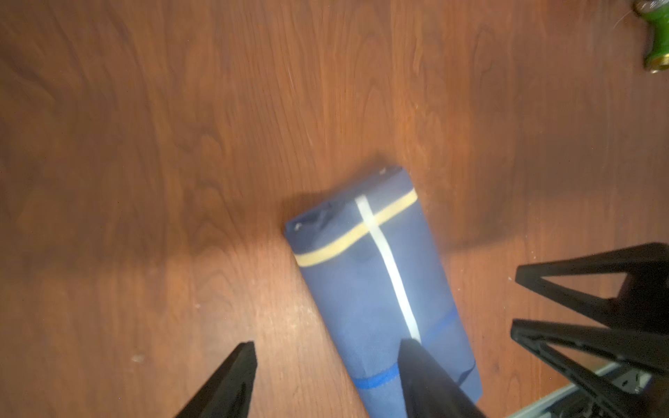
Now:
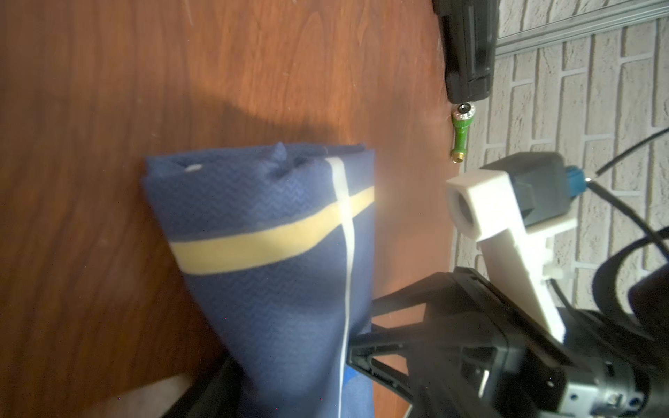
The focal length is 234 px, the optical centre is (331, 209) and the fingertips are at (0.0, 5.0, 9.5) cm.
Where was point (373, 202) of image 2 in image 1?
[413, 203]
